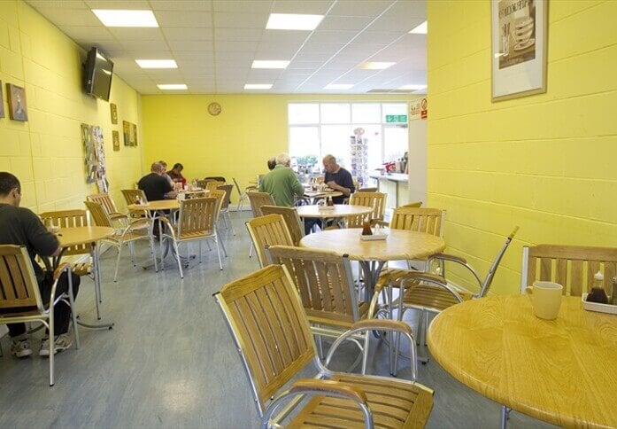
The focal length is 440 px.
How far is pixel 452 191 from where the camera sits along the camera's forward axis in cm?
395

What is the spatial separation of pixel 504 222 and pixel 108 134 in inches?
257

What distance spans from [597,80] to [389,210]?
249 inches

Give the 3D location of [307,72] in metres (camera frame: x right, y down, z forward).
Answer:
(-0.02, -2.73, 8.45)

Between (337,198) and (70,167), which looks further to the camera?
(337,198)

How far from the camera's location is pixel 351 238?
2896mm

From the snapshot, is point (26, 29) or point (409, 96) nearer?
point (26, 29)

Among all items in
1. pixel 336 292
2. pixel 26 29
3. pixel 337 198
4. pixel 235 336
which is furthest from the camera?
pixel 337 198

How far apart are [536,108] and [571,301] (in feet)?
5.51

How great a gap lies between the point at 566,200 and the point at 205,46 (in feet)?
17.4

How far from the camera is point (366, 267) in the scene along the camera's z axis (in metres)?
2.79

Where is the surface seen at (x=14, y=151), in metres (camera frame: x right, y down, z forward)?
(-2.64, -0.57, 3.94)

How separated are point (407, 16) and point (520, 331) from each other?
15.7 feet

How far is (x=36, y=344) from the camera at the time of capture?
3.14 m

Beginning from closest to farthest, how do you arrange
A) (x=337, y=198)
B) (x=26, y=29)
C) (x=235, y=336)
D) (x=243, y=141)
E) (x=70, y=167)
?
(x=235, y=336) → (x=26, y=29) → (x=70, y=167) → (x=337, y=198) → (x=243, y=141)

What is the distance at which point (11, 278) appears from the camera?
2.48 metres

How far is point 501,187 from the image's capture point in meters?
3.26

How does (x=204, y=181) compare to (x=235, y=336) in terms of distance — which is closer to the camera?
(x=235, y=336)

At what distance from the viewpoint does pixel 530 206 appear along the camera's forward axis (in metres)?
2.96

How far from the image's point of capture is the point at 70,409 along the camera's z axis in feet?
7.56

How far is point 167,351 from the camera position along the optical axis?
118 inches

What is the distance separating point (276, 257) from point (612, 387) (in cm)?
136

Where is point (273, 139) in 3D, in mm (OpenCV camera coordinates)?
(-890, -1929, 11344)
